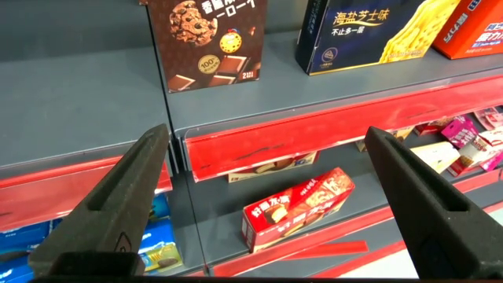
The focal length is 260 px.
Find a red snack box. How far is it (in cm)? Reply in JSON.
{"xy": [277, 216], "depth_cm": 46.3}
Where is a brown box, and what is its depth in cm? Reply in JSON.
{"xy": [208, 31], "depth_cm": 18.7}
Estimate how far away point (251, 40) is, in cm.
20.2
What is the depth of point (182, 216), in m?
0.553
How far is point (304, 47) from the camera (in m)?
0.234
